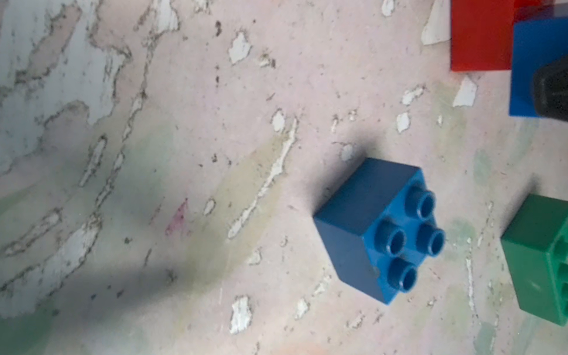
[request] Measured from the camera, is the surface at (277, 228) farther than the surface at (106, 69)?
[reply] Yes
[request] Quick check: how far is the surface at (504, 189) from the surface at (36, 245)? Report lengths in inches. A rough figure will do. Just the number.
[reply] 9
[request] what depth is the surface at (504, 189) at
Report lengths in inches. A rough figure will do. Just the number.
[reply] 9
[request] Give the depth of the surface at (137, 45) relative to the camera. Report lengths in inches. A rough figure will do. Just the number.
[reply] 3
